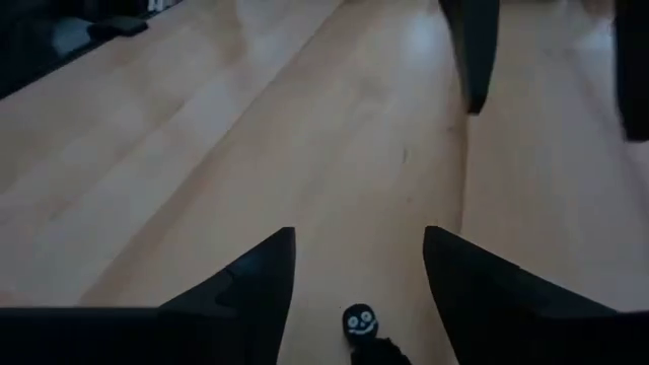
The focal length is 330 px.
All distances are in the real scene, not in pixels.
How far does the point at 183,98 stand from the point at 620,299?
10.64 inches

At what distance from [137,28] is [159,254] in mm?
295

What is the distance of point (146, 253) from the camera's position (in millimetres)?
153

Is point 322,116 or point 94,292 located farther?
point 322,116

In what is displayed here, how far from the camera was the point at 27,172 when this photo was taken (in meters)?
0.197

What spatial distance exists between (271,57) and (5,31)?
0.239m

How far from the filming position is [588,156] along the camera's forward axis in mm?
170

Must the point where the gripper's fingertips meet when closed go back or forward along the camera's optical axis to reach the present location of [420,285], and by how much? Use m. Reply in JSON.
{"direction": "forward", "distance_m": 0.023}

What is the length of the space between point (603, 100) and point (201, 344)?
0.258 m

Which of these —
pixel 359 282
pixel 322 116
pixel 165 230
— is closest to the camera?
pixel 359 282

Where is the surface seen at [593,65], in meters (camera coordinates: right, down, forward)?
(0.188, -0.084, 0.232)

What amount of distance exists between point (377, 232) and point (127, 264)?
0.377 feet

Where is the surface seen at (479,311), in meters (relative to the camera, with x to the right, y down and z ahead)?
(0.034, 0.029, 0.073)

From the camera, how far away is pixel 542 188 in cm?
15.9

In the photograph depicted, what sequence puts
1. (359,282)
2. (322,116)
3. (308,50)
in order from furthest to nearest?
(308,50)
(322,116)
(359,282)

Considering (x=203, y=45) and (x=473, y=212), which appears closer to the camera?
(x=473, y=212)

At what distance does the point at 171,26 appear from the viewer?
1.131 feet

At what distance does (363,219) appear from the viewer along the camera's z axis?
0.156m

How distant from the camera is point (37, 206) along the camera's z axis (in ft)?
0.578

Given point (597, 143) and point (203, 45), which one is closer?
point (597, 143)

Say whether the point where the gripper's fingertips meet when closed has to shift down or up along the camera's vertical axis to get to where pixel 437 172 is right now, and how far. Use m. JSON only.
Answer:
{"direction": "up", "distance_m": 0.024}

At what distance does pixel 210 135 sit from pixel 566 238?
0.200 metres

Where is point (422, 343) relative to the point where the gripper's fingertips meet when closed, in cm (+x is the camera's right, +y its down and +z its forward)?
(2.3, 3.8, 0.8)

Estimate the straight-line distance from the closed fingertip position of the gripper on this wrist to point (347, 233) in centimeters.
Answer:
4.3

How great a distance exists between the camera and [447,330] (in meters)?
0.089

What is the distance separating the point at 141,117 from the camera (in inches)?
9.18

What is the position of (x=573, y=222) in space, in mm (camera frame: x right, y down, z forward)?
(108, 17, 144)
